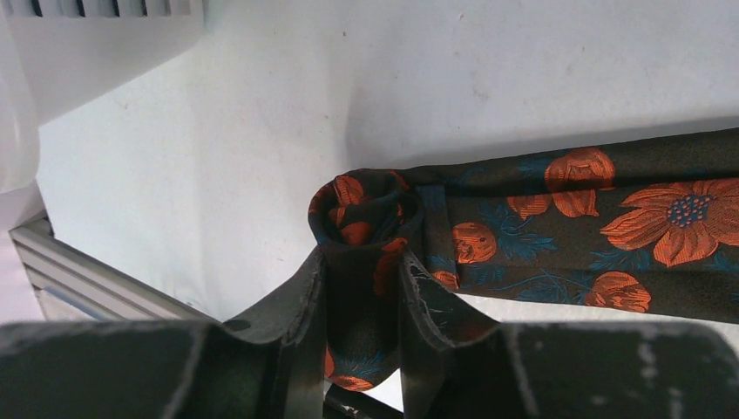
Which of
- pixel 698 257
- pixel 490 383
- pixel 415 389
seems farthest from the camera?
pixel 698 257

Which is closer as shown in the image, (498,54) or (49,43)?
(49,43)

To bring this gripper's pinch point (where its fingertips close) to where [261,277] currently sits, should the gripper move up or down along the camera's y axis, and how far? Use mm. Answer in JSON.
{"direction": "down", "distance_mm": 26}

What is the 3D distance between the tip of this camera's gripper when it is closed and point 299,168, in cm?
7.3

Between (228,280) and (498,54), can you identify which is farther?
(228,280)

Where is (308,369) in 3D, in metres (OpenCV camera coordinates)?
(-0.013, 0.032, 0.075)

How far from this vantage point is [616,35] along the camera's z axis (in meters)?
0.12

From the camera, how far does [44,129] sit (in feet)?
0.92

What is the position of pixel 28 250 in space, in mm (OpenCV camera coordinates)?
(-356, 42, 383)

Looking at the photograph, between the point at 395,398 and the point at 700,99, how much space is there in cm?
22.0

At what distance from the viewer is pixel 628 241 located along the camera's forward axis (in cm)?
13.6

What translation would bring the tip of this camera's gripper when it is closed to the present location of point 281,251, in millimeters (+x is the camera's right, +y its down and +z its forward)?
(-53, 8, 80)

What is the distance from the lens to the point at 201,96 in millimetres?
205

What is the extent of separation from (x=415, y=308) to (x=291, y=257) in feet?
0.50

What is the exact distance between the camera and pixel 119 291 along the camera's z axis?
338 mm

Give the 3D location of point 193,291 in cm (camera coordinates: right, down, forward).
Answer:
(-13.9, 6.3, 28.9)

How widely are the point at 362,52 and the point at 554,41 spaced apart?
75mm

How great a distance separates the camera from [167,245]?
27.7 centimetres

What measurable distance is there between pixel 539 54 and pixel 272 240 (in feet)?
0.56

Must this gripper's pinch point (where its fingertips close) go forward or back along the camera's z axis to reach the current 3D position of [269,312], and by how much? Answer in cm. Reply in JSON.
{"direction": "back", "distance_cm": 6.8}

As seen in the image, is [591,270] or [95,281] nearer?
[591,270]

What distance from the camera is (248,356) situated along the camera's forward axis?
0.04m

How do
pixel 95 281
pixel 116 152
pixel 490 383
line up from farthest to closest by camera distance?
pixel 95 281
pixel 116 152
pixel 490 383

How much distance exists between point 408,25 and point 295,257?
142 mm

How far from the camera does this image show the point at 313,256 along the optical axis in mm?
127

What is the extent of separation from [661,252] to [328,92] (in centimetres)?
14.8

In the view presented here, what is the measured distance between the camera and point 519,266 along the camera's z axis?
0.518 ft
